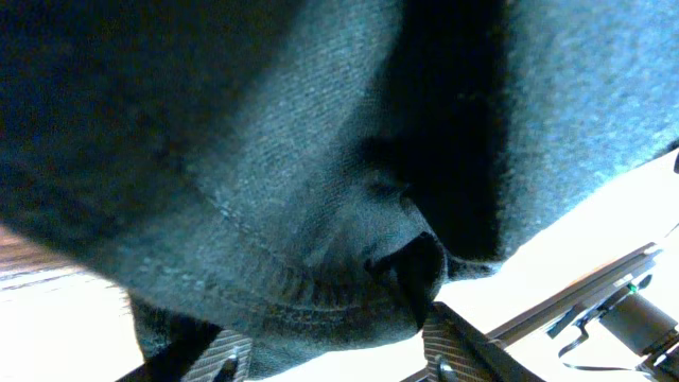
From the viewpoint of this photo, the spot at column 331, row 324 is 4 in away.
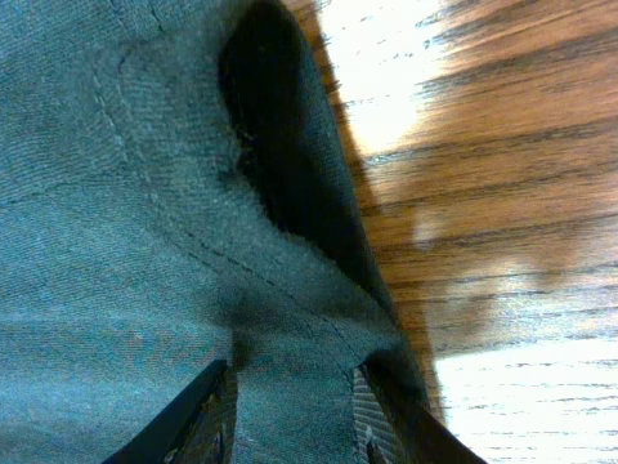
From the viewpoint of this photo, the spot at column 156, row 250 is 3 in away.
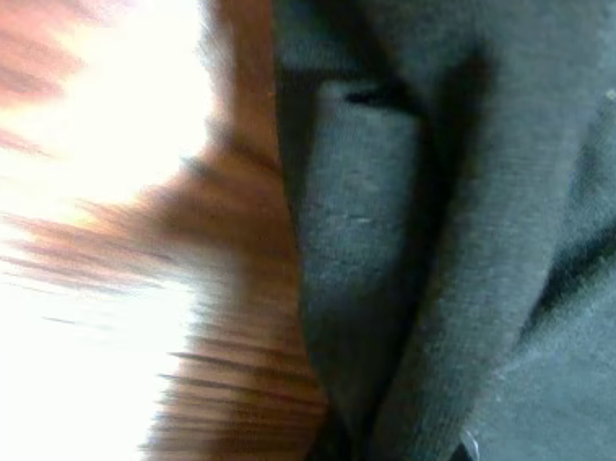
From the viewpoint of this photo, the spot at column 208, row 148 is 4 in away.
